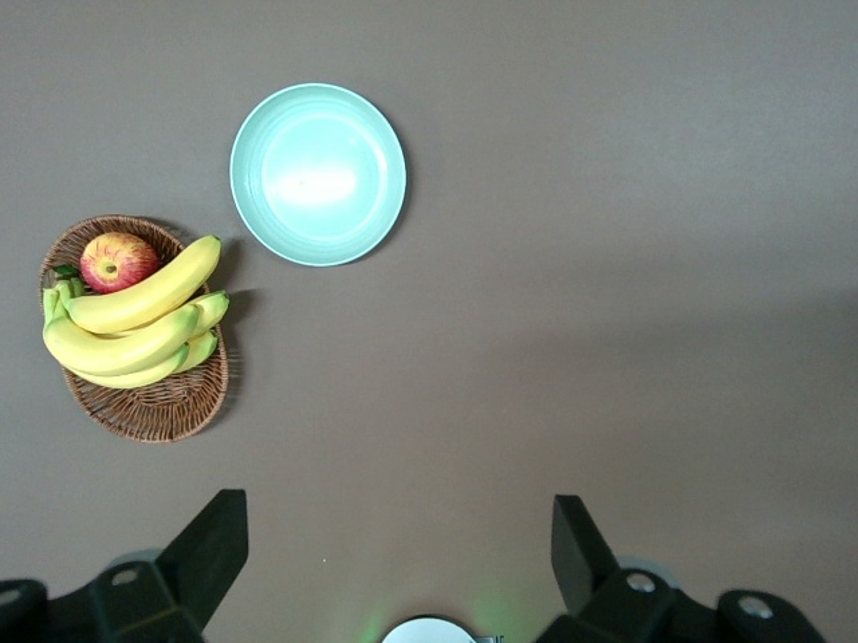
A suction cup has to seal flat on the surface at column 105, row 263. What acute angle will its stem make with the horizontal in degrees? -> 81 degrees
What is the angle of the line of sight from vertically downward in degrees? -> 12 degrees
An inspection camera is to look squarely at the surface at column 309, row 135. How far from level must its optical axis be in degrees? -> 89 degrees
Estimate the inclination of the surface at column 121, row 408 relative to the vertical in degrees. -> 54 degrees
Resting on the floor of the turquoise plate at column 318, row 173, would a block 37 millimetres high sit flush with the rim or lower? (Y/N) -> N
